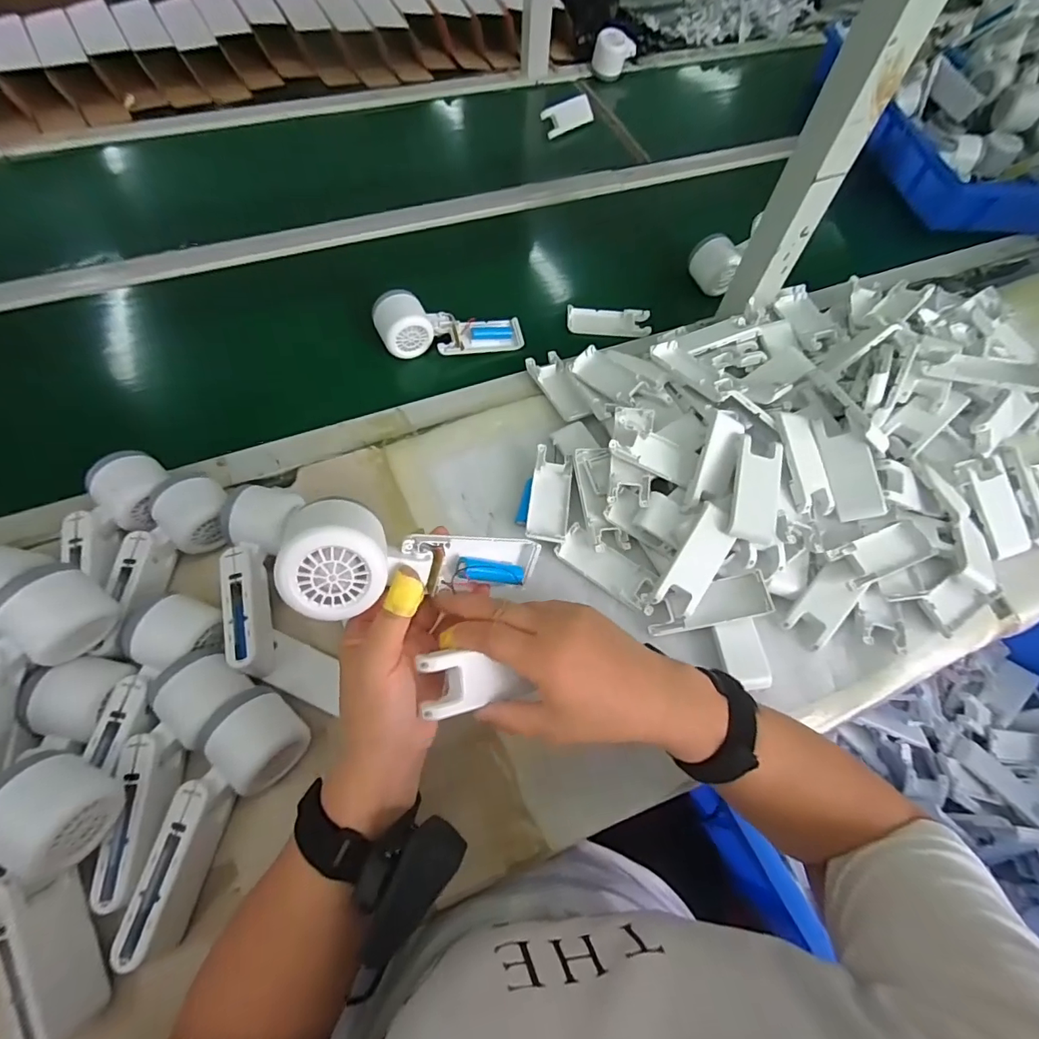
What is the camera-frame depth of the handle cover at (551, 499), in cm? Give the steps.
Edges: (546, 444), (534, 539)
Real size parallel to the image plane: about 9.5 cm
Apparent size = sqrt((546 - 534)^2 + (539 - 444)^2) = 96 px
Focal length: about 500 px
Depth = focal length * real size / apparent size = 500 * 9.5 / 96 = 49.5 cm
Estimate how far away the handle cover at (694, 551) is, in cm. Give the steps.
Edges: (712, 502), (656, 600)
Real size parallel to the image plane: about 10.2 cm
Apparent size = sqrt((712 - 656)^2 + (600 - 502)^2) = 113 px
Depth = focal length * real size / apparent size = 500 * 10.2 / 113 = 45.1 cm
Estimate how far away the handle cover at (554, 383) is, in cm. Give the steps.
Edges: (532, 358), (577, 420)
Real size parallel to the image plane: about 8.7 cm
Apparent size = sqrt((577 - 532)^2 + (420 - 358)^2) = 77 px
Depth = focal length * real size / apparent size = 500 * 8.7 / 77 = 56.5 cm
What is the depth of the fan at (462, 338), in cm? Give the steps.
Edges: (371, 310), (521, 348)
Real size parallel to the image plane: about 18.5 cm
Apparent size = sqrt((521 - 371)^2 + (348 - 310)^2) = 155 px
Depth = focal length * real size / apparent size = 500 * 18.5 / 155 = 59.7 cm
